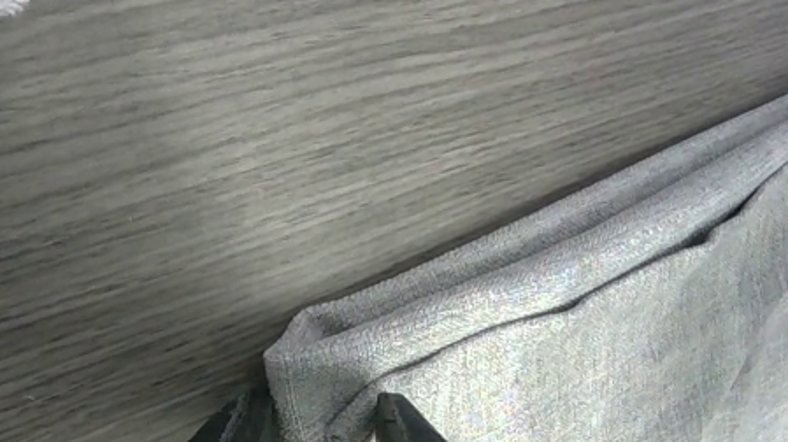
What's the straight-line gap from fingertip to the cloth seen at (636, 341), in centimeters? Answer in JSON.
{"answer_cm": 11.5}
